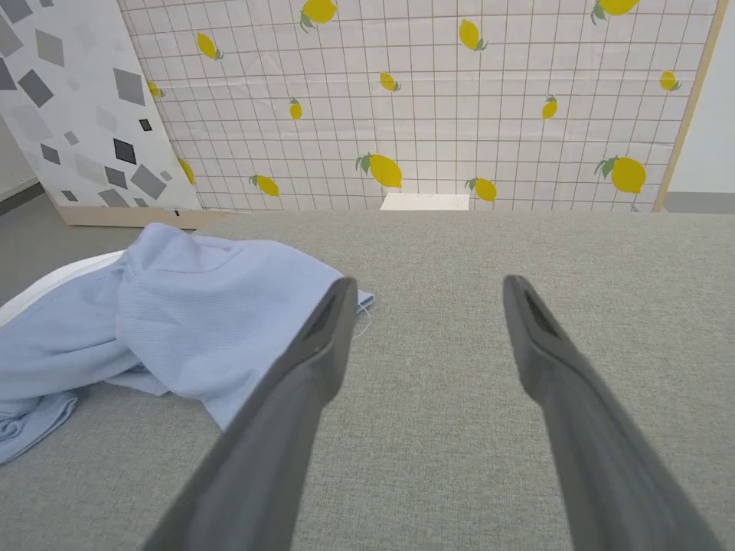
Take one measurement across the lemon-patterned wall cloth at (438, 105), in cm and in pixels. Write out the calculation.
Real size ≈ 123.8 cm
Edges: (158, 105), (686, 105)
Size in pixels = 686 − 158 = 528 px
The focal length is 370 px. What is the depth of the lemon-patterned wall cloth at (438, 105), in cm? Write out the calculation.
Distance from the camera = focal length × real size ÷ size in pixels = 370 × 123.8 ÷ 528 = 86.8 cm
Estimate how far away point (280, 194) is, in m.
1.044
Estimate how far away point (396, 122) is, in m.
0.882
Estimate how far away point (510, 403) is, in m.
0.231
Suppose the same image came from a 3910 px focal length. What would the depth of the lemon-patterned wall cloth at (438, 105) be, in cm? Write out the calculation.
Distance from the camera = focal length × real size ÷ size in pixels = 3910 × 123.8 ÷ 528 = 916.8 cm
